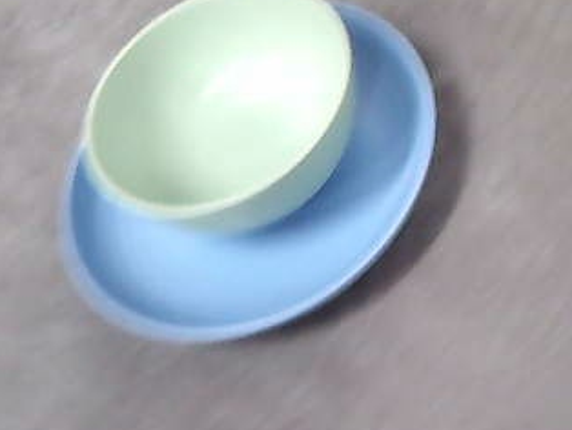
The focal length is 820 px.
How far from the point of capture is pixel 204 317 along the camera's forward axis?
0.396 m

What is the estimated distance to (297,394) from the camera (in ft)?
1.224

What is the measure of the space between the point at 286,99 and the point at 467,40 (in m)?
0.103

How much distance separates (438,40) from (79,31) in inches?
9.56

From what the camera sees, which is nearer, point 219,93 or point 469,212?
point 469,212

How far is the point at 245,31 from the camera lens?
0.450 metres

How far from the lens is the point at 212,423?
38.3 centimetres

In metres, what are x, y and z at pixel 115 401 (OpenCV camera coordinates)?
(-0.082, 0.091, 0.410)

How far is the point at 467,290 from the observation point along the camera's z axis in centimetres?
36.7

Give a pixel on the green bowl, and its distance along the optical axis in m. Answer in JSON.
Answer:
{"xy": [221, 99], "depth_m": 0.464}

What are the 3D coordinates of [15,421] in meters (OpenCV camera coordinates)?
(-0.132, 0.103, 0.425)

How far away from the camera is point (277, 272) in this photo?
40.5 cm

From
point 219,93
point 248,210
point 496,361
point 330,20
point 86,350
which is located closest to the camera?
point 496,361

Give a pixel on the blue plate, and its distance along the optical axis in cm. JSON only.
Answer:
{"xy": [208, 276], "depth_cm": 42.1}

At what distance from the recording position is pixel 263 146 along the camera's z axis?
0.449 meters

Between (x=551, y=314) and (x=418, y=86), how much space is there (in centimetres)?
13.4

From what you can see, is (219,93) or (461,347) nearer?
(461,347)

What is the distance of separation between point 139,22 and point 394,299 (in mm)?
275

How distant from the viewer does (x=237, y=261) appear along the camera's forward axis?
42.1 centimetres
